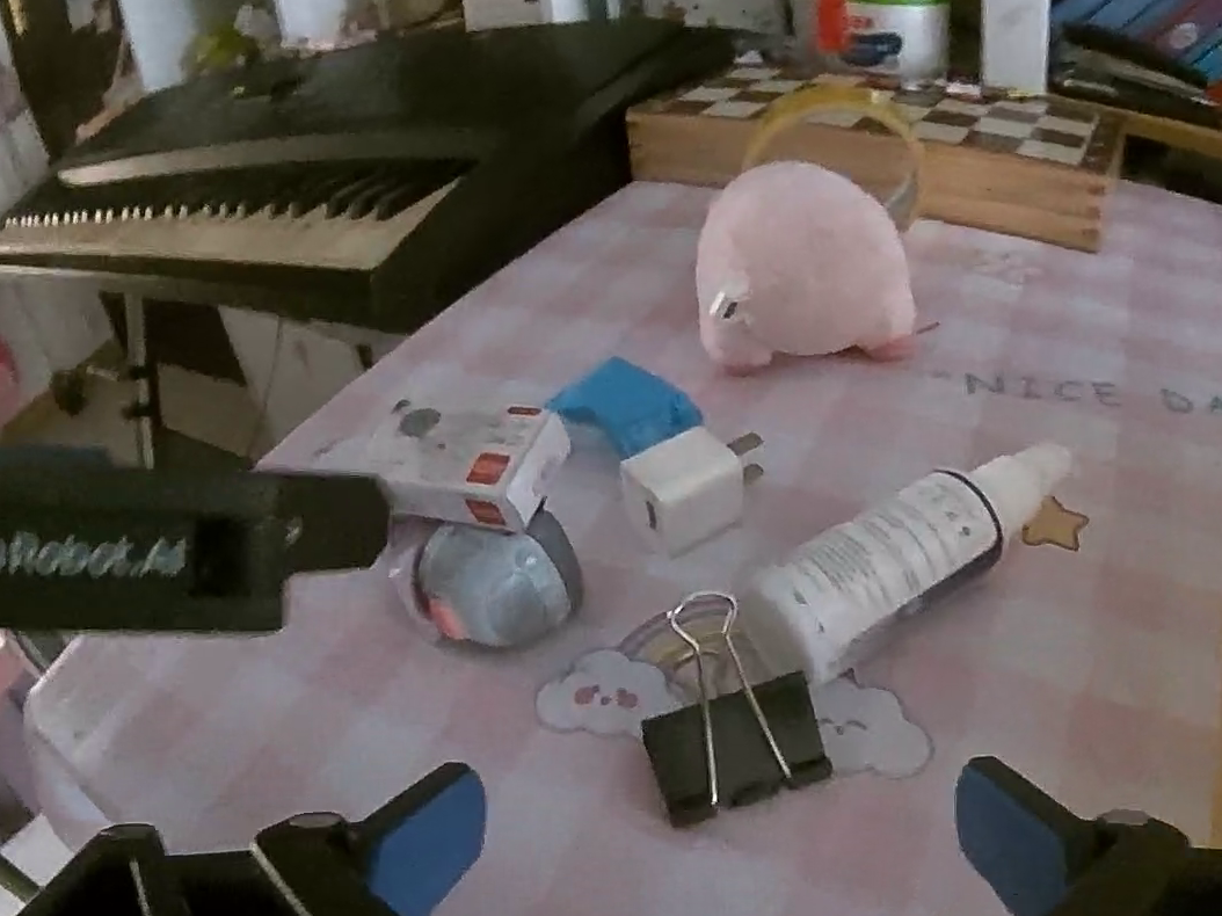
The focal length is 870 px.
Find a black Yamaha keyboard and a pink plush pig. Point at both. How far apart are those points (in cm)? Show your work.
Black Yamaha keyboard: at (363, 184), depth ≈ 51.2 cm
Pink plush pig: at (801, 263), depth ≈ 29.3 cm
Difference across the image ≈ 31.3 cm
Depth difference = 51.2 − 29.3 = 21.9 cm
Distance = √(difference across the image² + depth difference²) = √(31.3² + 21.9²) = 38.2 cm
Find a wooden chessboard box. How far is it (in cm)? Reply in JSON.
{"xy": [1026, 168], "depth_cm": 39.0}
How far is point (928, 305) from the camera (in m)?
0.37
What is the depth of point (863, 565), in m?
0.22
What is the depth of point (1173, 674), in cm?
22.0
